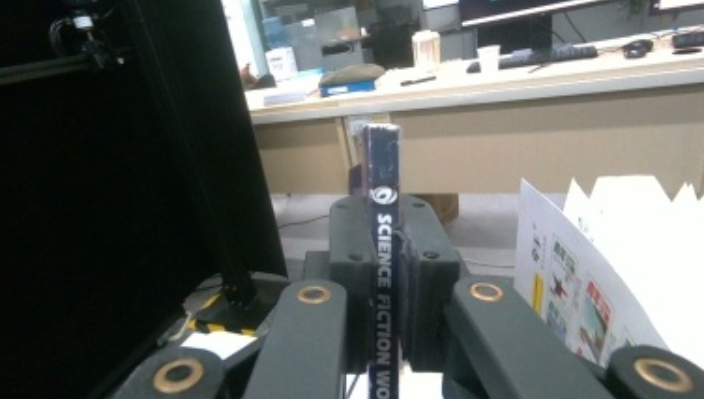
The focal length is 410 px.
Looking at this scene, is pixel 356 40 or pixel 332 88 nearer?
pixel 332 88

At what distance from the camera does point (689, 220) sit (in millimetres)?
175

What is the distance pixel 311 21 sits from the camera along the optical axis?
15.189 feet

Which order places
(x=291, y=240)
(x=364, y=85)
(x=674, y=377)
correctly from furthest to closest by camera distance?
1. (x=291, y=240)
2. (x=364, y=85)
3. (x=674, y=377)

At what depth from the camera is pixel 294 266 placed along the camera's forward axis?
1.916 meters

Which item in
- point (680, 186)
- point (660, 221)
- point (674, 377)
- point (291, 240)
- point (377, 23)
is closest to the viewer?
point (674, 377)

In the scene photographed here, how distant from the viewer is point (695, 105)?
1.180 m

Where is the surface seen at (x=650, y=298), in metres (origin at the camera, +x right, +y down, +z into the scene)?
(0.100, 0.033, 0.138)

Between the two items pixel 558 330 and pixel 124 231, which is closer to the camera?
pixel 558 330

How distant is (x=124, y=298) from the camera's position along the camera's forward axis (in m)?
1.334

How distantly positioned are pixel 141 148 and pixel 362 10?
144.68 inches

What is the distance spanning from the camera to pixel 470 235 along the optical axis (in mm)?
1922

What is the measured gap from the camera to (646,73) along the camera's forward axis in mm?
1167

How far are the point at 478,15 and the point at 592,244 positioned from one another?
1.739 meters

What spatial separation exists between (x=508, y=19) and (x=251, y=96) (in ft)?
3.945

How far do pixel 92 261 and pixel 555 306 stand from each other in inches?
53.83

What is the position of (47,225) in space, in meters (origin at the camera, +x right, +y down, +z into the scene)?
(-0.849, 0.073, 1.102)

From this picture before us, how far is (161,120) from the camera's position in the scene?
1361 millimetres

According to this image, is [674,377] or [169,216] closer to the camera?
[674,377]

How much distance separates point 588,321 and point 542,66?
1.476 meters

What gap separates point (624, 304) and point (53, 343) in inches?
55.98

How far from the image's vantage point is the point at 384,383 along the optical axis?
9.3 cm

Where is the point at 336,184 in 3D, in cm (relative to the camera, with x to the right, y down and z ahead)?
(-7.1, -6.5, 178.3)
